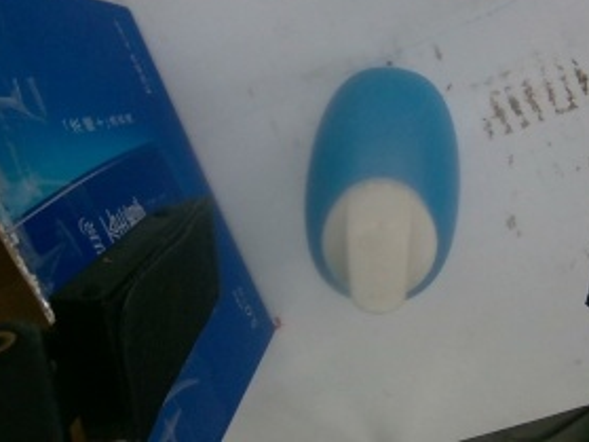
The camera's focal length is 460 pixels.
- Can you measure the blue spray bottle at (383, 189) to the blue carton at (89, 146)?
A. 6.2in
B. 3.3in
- A. 6.2in
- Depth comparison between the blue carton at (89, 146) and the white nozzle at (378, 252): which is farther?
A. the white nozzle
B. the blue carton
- B. the blue carton
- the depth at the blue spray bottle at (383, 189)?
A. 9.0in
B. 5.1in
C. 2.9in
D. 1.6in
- B. 5.1in
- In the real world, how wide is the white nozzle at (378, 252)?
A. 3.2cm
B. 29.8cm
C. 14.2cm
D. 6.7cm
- A. 3.2cm
